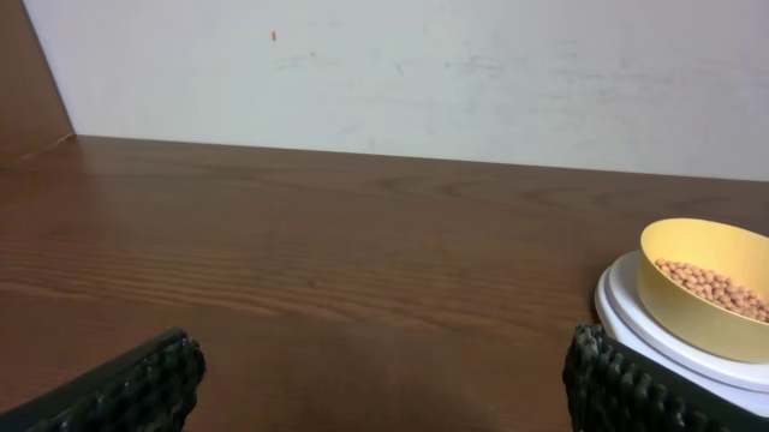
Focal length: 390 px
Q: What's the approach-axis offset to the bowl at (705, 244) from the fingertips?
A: Approximately 8.0 in
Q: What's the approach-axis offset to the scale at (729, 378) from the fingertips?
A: Approximately 4.2 in
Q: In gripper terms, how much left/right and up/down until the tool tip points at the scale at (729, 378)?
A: Right: 8.7 in, down: 5.2 in
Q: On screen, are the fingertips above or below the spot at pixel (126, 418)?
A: Above
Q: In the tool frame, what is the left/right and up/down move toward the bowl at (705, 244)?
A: Right: 10.3 in, down: 3.4 in
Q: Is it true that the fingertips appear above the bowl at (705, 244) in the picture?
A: No
